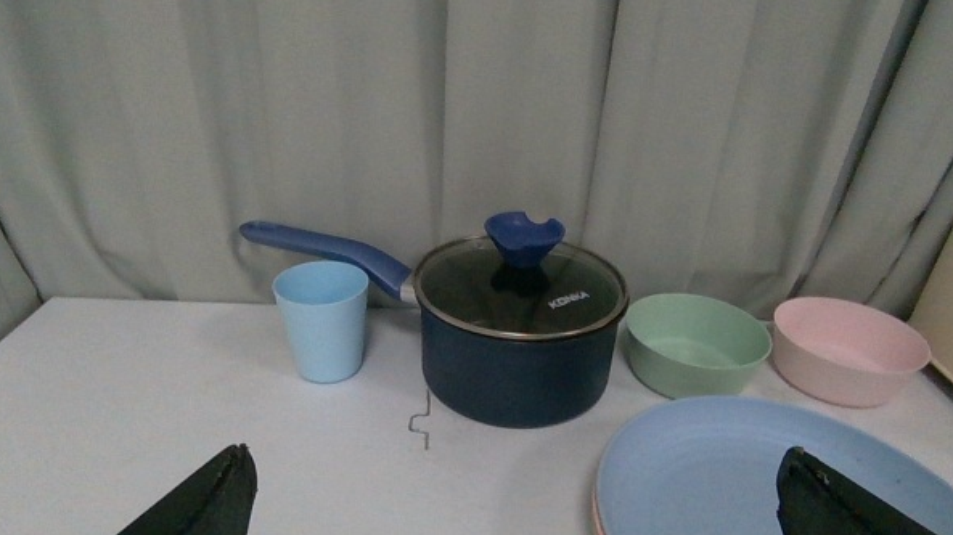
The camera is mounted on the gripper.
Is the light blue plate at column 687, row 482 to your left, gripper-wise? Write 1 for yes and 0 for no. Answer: 0
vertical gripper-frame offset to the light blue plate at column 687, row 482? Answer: 0.248 m down
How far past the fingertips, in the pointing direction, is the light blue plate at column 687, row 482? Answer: 0.244 m
